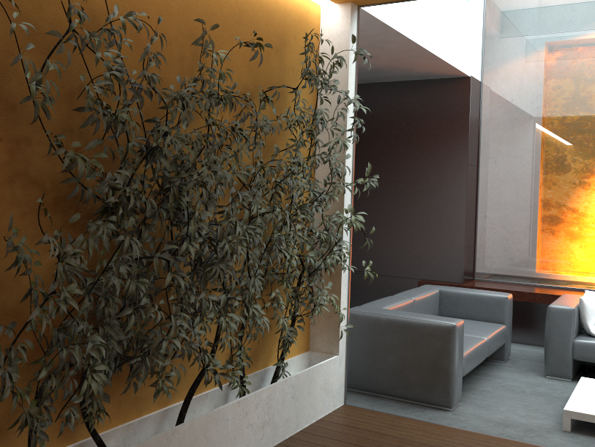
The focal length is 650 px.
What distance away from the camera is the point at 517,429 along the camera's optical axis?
4569 mm

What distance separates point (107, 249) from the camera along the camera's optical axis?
102 inches

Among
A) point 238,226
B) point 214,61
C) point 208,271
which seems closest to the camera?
point 208,271

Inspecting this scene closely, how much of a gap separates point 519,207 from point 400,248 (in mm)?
1469

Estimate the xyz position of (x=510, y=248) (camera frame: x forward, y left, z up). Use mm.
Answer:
(7764, -2533, -290)

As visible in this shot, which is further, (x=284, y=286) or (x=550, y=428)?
(x=550, y=428)

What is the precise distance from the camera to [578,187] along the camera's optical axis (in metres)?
7.37

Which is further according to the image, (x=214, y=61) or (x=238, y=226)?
(x=214, y=61)

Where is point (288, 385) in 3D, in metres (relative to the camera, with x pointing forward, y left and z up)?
(4.20, 0.06, -1.04)

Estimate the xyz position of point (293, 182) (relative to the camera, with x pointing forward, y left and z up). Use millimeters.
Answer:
(4113, 28, 258)

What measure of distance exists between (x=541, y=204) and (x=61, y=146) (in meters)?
6.20

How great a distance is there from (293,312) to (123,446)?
1.59 metres

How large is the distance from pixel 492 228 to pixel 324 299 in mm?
4078

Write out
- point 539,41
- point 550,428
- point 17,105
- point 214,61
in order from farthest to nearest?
point 539,41 → point 550,428 → point 214,61 → point 17,105

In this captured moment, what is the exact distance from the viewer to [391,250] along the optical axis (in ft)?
26.3

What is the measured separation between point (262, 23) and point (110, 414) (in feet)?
8.29

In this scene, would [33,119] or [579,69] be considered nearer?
[33,119]

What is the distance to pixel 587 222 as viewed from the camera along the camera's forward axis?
24.1 ft

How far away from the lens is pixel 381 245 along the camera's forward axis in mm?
8069

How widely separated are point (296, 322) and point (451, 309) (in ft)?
8.06

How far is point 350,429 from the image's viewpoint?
443cm

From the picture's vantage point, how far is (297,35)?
4556 mm

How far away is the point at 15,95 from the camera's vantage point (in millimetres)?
2633
